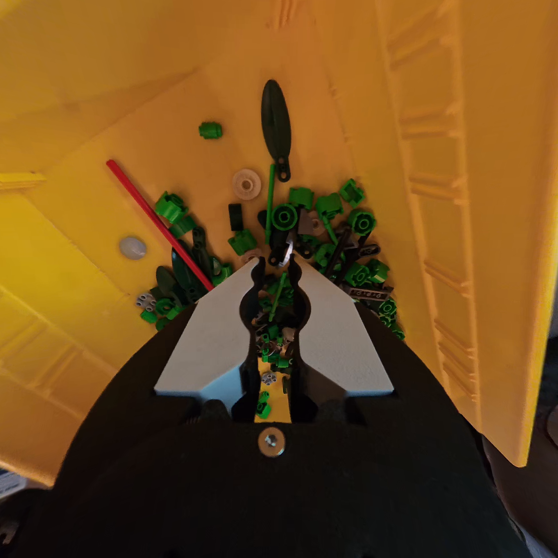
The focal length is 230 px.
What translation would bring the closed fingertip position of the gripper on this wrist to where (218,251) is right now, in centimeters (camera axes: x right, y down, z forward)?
(-4.2, -0.5, 1.1)

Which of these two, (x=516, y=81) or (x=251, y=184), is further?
(x=251, y=184)

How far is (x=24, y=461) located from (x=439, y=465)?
6.15 inches

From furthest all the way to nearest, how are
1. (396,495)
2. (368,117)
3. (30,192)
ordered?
1. (30,192)
2. (368,117)
3. (396,495)

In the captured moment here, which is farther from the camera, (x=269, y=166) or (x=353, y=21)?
(x=269, y=166)

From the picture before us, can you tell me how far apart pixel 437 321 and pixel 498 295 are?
0.196 ft

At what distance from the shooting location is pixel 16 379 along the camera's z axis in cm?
10.6

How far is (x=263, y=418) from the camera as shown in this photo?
0.244m

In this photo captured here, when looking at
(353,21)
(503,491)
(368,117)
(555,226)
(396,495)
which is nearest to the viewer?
(396,495)

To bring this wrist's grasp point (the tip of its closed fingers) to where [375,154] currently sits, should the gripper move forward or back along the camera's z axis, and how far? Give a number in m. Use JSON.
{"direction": "back", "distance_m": 0.034}

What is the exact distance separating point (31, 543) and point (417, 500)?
2.71 inches

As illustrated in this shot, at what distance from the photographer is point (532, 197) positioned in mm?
63

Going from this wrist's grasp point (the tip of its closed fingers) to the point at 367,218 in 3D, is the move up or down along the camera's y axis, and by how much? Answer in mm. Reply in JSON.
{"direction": "up", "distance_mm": 26}

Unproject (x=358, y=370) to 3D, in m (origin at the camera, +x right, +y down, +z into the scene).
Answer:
(0.024, 0.027, 0.069)

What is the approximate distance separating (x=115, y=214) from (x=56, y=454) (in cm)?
12.7

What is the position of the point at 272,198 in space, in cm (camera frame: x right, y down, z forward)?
(-0.4, -4.9, 14.3)

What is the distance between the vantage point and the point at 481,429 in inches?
6.52

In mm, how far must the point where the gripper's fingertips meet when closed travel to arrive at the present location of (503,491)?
483

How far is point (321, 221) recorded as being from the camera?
154 mm

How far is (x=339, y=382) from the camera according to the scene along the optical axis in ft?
0.215

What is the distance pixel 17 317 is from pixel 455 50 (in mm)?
198

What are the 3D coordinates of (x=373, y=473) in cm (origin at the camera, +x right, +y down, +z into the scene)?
(1.8, 3.8, 4.6)

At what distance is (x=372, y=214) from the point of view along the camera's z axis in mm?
154

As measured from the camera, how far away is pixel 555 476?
10.78 inches

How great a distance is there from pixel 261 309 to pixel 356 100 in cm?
13.9

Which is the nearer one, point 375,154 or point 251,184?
point 375,154

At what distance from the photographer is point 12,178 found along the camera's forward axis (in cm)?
11.6
